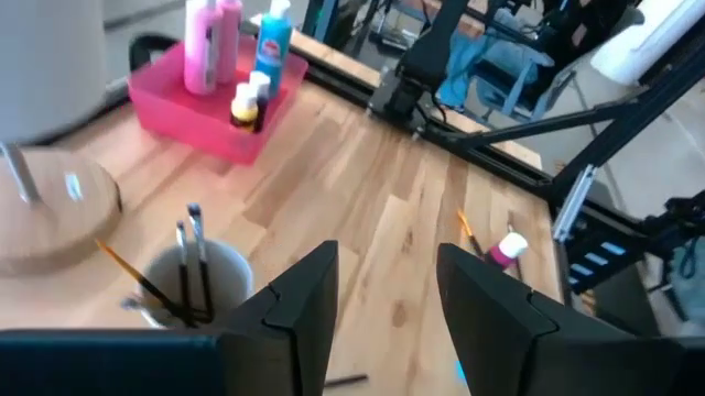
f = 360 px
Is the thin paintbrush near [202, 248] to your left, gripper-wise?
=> Yes
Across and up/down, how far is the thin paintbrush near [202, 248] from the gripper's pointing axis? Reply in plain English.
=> The sideways and vertical offset from the gripper's axis to the thin paintbrush near [202, 248] is 5.4 in to the left and 3.3 in down.
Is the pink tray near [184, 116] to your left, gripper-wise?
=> Yes
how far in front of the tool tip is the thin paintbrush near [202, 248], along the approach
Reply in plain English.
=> Along where the gripper points, the separation between its tips and the thin paintbrush near [202, 248] is 6.6 in.
